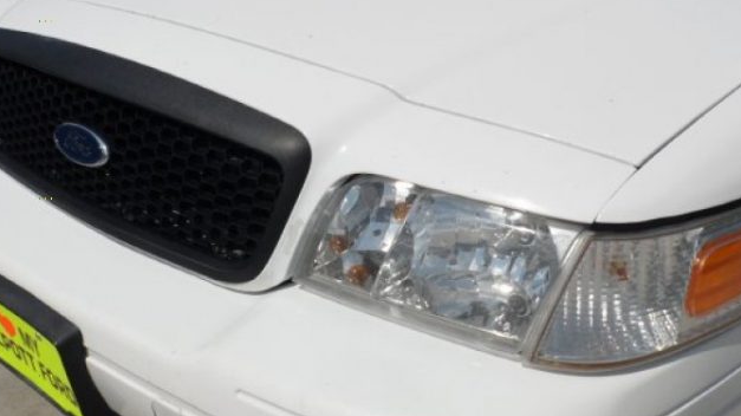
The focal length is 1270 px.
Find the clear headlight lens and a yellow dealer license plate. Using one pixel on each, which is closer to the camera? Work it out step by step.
Clear headlight lens: pixel (437, 259), depth ≈ 165.5 cm
Yellow dealer license plate: pixel (28, 340), depth ≈ 190.8 cm
Comparison: 165.5 < 190.8
Closer to the camera: clear headlight lens
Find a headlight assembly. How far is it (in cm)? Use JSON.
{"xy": [552, 272], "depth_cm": 159.4}
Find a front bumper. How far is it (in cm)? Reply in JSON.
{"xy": [359, 388], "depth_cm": 158.7}
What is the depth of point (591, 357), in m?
1.579
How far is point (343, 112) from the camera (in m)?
1.717
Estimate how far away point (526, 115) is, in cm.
166.2
